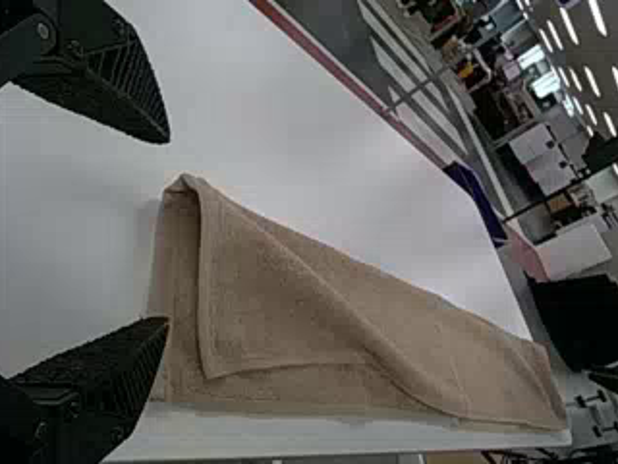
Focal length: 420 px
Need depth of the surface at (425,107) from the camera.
210.0 inches
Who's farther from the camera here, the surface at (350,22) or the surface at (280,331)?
the surface at (350,22)
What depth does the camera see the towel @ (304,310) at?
14.3 inches
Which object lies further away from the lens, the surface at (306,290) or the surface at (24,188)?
the surface at (306,290)
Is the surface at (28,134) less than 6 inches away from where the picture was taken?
no
